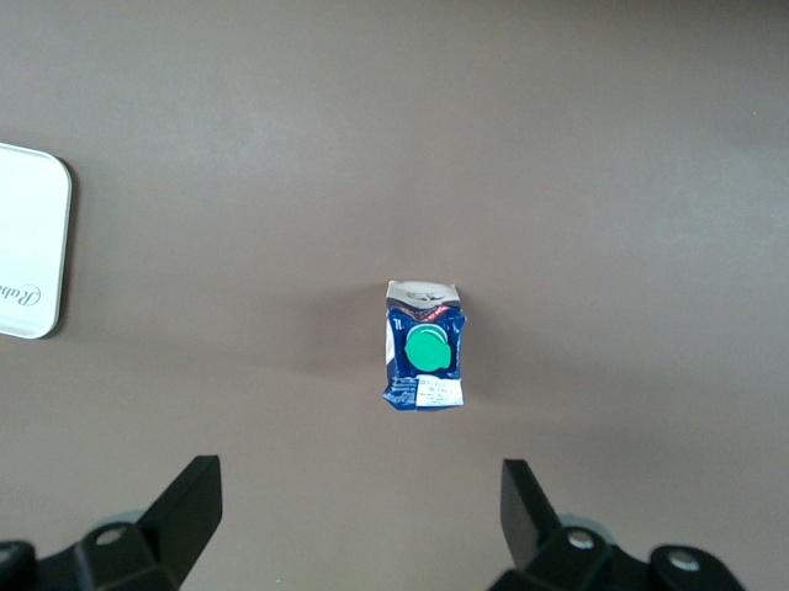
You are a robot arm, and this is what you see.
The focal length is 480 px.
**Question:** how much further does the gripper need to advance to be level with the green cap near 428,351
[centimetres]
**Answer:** 18.8 centimetres from the fingertips.

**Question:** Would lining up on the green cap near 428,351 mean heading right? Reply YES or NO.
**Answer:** YES

